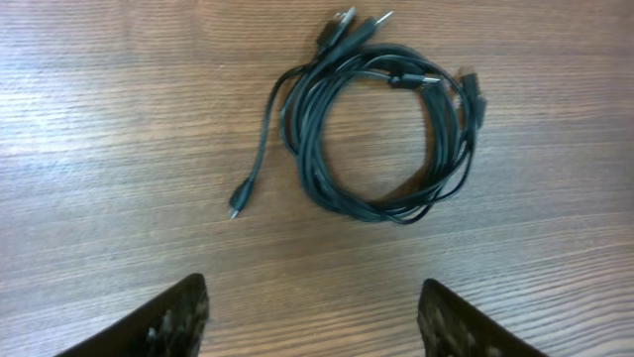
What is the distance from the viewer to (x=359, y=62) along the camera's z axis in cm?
20.9

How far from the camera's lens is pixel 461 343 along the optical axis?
6.9 centimetres

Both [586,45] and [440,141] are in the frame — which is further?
[586,45]

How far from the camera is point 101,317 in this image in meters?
0.196

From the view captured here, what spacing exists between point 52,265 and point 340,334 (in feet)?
0.629

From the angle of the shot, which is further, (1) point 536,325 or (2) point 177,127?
(1) point 536,325

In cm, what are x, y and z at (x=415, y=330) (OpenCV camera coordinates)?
(7.9, 12.1, 25.6)

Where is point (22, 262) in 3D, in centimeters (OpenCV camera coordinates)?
(-16.9, 4.7, 18.2)

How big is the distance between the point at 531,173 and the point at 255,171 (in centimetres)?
22.5

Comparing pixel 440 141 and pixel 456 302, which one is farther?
pixel 440 141

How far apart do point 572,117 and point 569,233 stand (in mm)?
102

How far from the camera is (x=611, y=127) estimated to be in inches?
11.00

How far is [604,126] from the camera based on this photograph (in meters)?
0.277

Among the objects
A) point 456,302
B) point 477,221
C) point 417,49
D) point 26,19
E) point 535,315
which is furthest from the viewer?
point 535,315

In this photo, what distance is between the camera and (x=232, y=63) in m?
0.196

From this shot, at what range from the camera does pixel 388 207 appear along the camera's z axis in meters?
0.230

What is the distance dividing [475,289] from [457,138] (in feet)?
0.420

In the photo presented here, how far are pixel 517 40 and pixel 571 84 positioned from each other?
65 mm

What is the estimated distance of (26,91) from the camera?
6.77 inches

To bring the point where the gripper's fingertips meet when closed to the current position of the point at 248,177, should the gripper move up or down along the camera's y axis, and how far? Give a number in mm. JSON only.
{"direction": "up", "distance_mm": 35}

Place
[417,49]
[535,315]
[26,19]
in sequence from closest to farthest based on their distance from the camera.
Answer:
[26,19], [417,49], [535,315]

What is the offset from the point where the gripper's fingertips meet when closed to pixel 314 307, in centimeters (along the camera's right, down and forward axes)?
(-0.1, 5.9, 13.6)

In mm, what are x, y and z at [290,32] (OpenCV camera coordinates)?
(-17, -93, 202)

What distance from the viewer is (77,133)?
0.591ft

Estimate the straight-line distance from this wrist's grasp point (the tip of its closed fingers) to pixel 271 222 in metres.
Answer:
0.123

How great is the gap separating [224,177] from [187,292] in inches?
5.08

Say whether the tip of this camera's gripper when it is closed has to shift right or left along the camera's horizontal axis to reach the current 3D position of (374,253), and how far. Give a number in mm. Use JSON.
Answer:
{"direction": "right", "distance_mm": 43}
